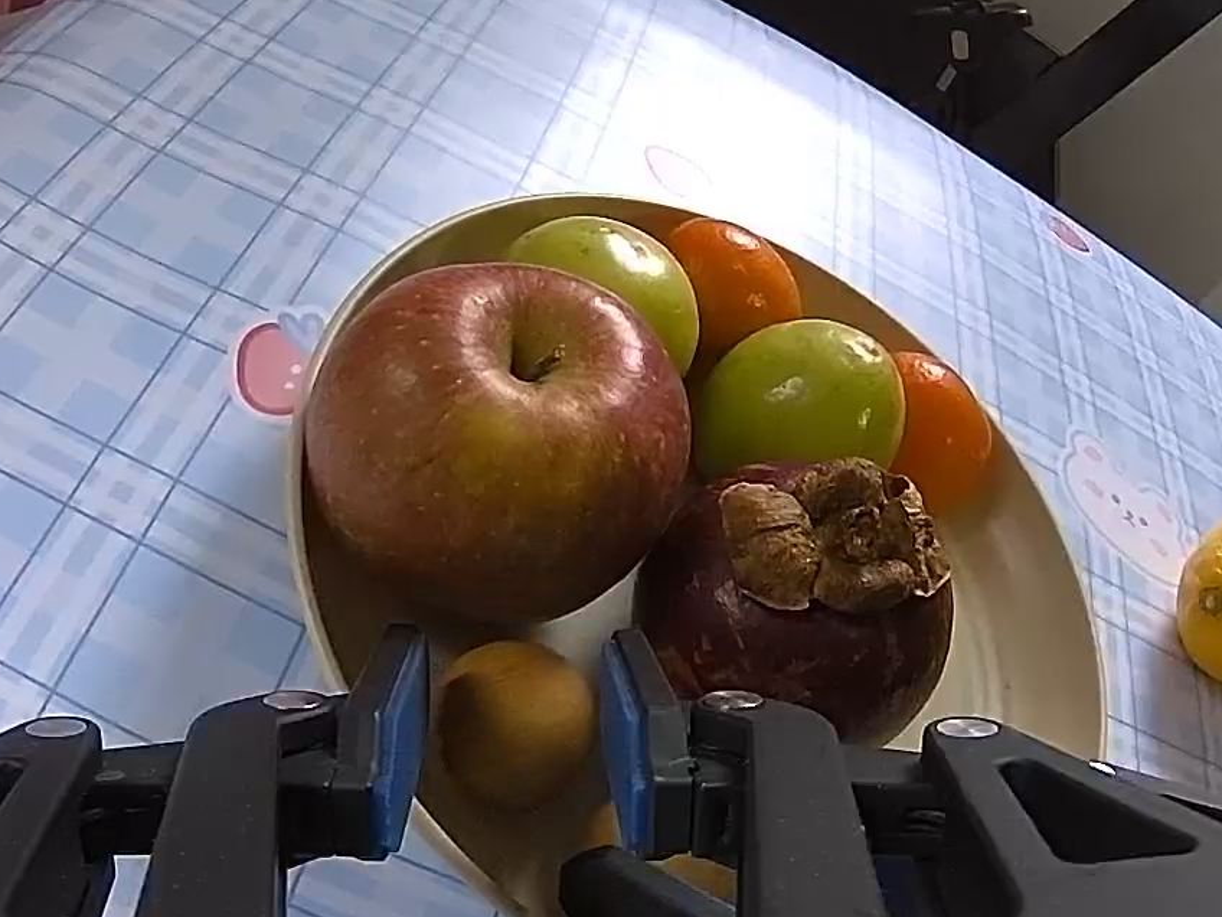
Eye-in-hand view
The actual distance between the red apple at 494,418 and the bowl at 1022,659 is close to 159 mm.
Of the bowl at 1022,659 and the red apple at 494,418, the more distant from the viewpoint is the bowl.
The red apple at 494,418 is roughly 59 mm across.
